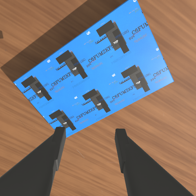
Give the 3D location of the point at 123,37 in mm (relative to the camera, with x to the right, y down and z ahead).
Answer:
(26, -62, 163)

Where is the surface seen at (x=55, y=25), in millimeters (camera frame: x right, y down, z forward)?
(-51, -86, 183)

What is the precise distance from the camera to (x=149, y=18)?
0.601ft

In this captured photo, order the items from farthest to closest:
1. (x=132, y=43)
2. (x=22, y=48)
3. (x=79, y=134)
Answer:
1. (x=79, y=134)
2. (x=22, y=48)
3. (x=132, y=43)

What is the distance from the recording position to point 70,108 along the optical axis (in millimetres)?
196

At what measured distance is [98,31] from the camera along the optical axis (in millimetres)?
160

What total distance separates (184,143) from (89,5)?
24.4 centimetres

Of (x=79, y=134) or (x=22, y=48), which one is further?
(x=79, y=134)

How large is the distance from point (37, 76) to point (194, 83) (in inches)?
7.93

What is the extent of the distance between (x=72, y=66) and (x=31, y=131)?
13.7 cm

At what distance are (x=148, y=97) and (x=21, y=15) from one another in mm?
190

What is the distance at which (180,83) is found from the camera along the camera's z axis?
0.216m

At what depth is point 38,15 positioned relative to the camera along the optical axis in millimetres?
178

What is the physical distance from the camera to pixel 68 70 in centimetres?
17.6

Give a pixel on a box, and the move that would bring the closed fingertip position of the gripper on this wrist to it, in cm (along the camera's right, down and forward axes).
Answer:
(97, 71), offset (0.4, -5.1, 8.5)

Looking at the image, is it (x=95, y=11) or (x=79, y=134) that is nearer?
(x=95, y=11)

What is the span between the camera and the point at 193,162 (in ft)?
0.902

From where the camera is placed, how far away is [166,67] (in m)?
0.177
